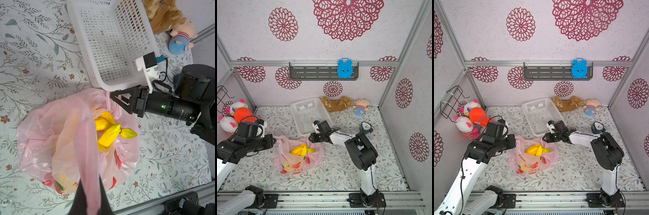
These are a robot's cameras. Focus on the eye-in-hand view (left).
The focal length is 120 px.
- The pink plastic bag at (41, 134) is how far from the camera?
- about 0.278 metres
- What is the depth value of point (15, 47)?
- about 0.291 metres
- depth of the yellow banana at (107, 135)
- about 0.291 metres
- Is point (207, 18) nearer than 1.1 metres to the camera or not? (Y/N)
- Y
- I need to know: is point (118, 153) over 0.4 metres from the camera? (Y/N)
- N
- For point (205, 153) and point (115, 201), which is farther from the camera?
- point (205, 153)
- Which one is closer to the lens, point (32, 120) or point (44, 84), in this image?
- point (32, 120)
